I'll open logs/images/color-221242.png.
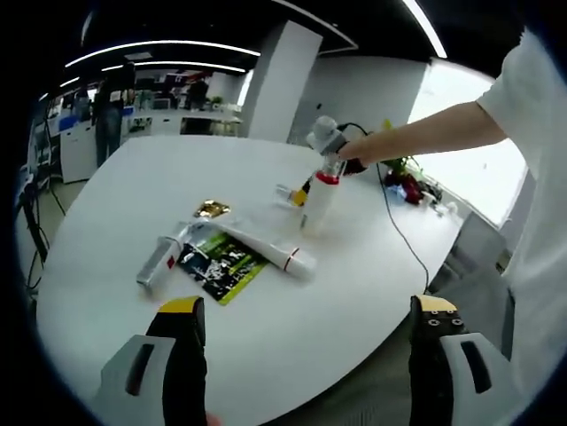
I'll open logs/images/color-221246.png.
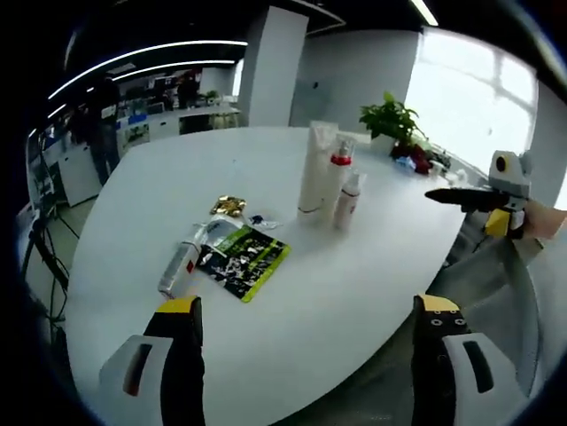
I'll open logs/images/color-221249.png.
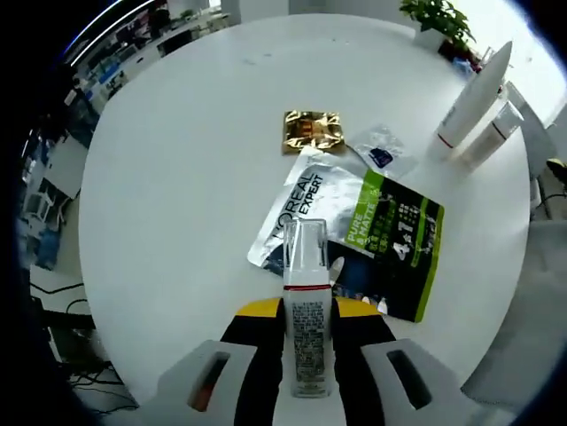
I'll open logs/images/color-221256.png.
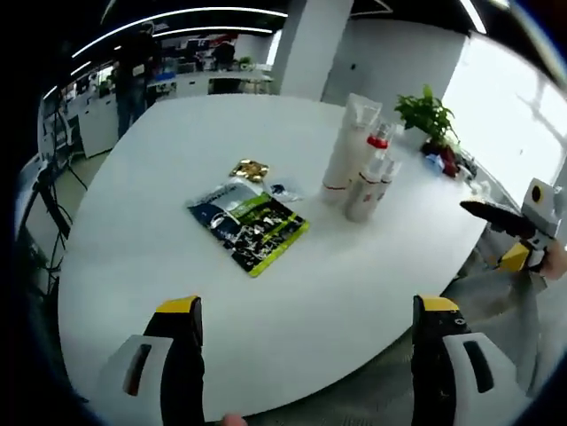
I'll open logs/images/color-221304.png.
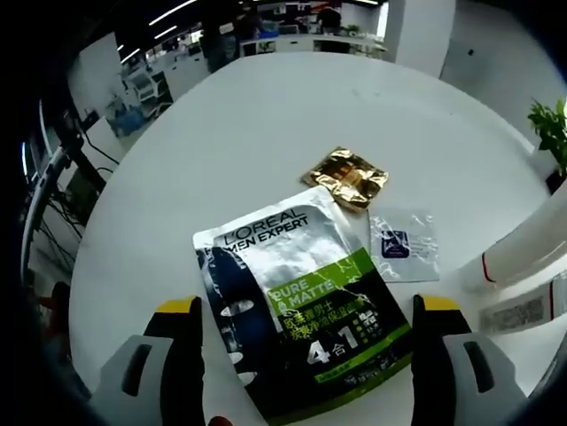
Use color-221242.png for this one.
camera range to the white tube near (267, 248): 279 millimetres
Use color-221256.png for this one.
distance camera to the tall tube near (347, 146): 249 millimetres
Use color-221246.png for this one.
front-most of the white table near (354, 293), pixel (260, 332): pixel (260, 332)
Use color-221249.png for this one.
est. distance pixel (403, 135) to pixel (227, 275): 242 millimetres
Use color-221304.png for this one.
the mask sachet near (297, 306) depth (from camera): 110 millimetres
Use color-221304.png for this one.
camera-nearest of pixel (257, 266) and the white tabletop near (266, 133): pixel (257, 266)
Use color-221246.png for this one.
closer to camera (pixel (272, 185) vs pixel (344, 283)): pixel (344, 283)
